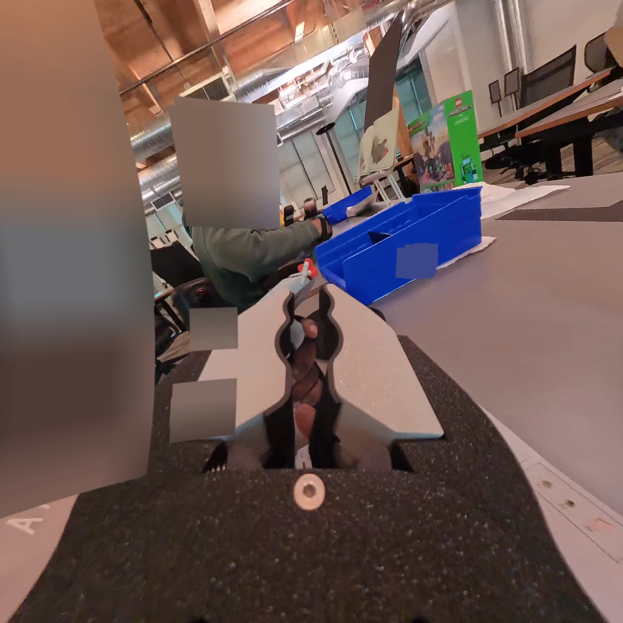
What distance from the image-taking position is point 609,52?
9.348 feet

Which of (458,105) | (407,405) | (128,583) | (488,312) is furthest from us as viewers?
(458,105)

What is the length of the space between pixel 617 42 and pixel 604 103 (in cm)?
25.8

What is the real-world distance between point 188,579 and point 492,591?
0.045 m

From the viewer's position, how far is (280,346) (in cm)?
9.0

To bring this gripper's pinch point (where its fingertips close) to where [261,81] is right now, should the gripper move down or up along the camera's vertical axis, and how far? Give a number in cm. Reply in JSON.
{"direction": "up", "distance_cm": 337.9}

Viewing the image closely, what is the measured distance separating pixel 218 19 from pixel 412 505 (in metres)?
5.297

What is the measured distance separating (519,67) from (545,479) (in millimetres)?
6164

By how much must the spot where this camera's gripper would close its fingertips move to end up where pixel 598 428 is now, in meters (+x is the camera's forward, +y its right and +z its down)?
(0.039, 0.202, 0.092)

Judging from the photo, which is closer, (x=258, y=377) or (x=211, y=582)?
(x=211, y=582)

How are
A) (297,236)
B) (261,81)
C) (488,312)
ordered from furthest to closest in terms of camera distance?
(261,81) > (297,236) > (488,312)

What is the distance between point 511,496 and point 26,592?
233 mm

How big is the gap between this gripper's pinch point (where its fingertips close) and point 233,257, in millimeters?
845

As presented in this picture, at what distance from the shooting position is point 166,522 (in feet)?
0.149

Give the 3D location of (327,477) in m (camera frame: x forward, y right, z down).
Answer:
(0.051, 0.003, 0.033)

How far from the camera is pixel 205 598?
3.8 centimetres

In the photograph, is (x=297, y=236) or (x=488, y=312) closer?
(x=488, y=312)

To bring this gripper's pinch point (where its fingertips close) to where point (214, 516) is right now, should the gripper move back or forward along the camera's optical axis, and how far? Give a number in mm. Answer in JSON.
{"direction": "back", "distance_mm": 97}

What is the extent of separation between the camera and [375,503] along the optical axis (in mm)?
48

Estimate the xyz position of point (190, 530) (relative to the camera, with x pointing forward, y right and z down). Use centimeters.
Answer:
(4.4, -2.0, 3.7)

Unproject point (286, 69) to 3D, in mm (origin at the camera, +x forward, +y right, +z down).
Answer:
(3835, -364, -3544)

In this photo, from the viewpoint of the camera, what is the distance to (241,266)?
93.6 centimetres

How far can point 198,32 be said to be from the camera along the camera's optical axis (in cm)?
350.5

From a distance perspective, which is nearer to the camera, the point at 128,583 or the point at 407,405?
the point at 128,583

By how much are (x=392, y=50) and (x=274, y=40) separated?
472.1 cm

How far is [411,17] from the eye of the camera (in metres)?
3.804

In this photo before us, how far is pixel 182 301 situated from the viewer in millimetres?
263
